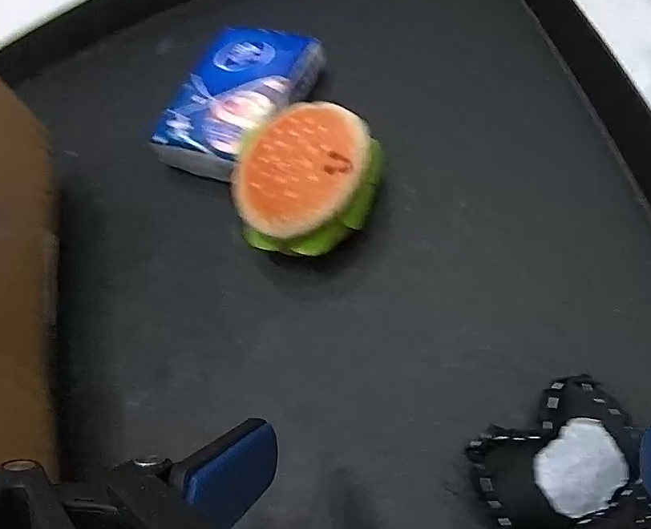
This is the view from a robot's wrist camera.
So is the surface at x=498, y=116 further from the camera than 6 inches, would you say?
Yes.
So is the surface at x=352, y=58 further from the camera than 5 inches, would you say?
Yes.
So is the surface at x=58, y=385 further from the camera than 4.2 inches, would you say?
Yes.
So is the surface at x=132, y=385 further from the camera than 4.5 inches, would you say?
Yes.
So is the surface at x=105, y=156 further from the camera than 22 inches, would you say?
No.
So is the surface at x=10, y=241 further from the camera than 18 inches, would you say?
No.
